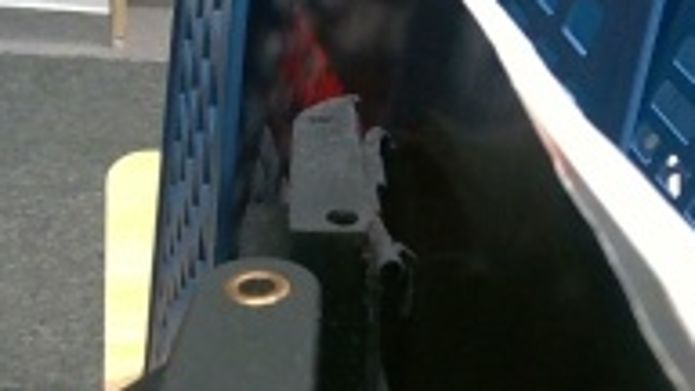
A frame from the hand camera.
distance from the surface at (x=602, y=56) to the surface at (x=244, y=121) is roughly 8 cm
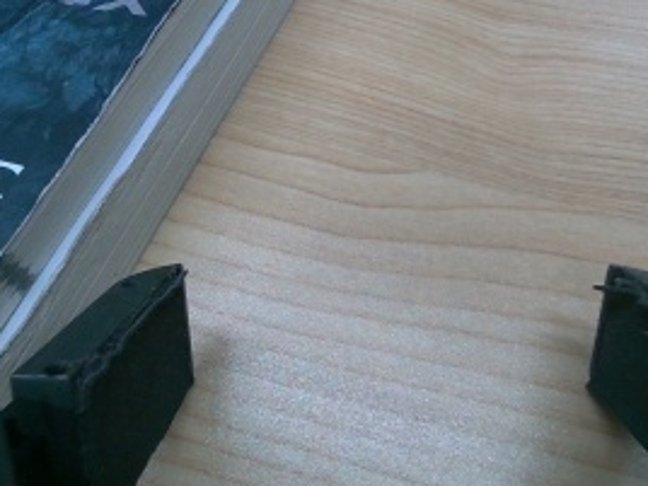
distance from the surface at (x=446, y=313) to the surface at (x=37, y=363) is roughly 7 cm
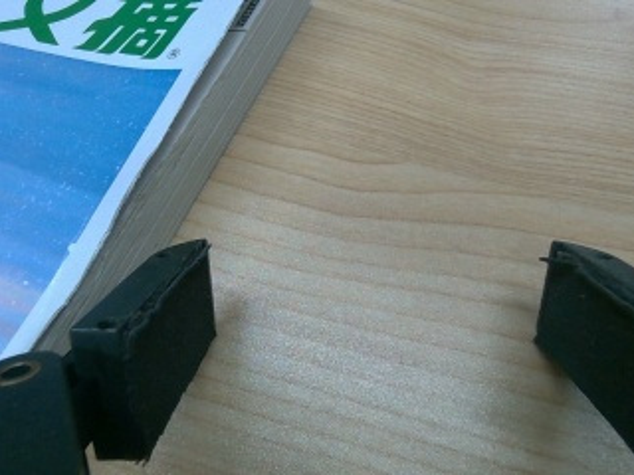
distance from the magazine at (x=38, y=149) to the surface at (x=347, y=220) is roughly 8 cm
